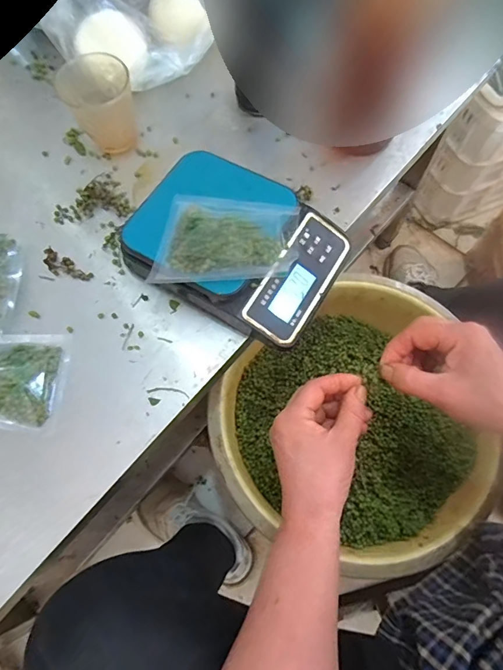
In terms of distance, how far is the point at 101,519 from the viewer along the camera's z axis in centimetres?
58.7

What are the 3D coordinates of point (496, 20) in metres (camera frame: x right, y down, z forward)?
(0.429, -0.551, 0.744)

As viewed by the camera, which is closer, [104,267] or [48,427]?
[48,427]

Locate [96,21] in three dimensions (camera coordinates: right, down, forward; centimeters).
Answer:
(-16.9, -34.2, 46.4)

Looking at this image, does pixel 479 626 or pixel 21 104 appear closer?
pixel 479 626

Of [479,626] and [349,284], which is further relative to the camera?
[349,284]

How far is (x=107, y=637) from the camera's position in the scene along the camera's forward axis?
1.061 feet

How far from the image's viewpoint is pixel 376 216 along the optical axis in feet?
2.498

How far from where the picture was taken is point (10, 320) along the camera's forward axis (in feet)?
1.505

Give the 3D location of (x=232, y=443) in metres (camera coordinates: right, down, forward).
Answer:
(-0.025, 0.146, 0.571)

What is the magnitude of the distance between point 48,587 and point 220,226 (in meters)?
0.528

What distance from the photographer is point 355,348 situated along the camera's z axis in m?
0.638

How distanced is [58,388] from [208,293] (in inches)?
7.07

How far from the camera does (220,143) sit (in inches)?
21.70

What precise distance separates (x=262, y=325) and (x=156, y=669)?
29.2cm

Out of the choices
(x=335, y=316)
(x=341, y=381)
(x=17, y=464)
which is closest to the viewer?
(x=341, y=381)

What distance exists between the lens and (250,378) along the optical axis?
60.4cm

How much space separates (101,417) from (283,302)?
216 millimetres

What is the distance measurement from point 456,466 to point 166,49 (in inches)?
25.16

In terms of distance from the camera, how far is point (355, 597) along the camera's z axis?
0.737 m

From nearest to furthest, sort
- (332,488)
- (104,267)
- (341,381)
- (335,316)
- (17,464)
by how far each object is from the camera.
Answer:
(332,488) < (341,381) < (17,464) < (104,267) < (335,316)

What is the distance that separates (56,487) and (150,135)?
43.7cm

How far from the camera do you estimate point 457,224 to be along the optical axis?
1.003 m
